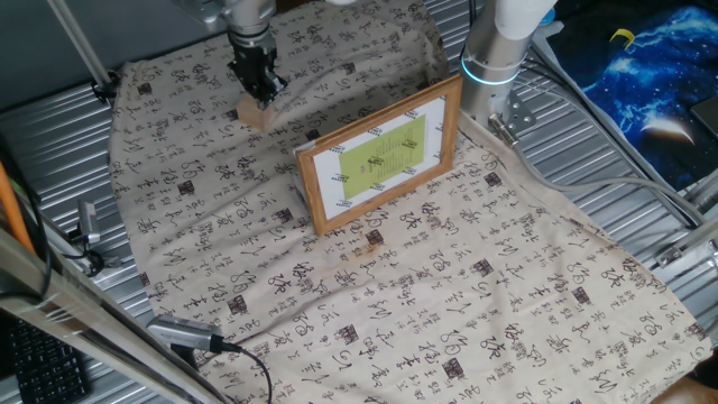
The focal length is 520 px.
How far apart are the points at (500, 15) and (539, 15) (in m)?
0.073
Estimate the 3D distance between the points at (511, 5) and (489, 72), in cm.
18.0
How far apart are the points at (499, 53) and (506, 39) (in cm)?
3.6
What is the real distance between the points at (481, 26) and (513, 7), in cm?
9.8
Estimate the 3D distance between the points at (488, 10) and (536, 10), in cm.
8.6
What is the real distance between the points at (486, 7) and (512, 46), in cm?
9.1
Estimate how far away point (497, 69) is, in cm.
104.5
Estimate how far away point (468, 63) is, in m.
1.078
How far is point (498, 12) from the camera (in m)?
0.920
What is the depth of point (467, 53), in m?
1.069
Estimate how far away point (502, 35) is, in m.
0.968
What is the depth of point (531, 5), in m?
0.902
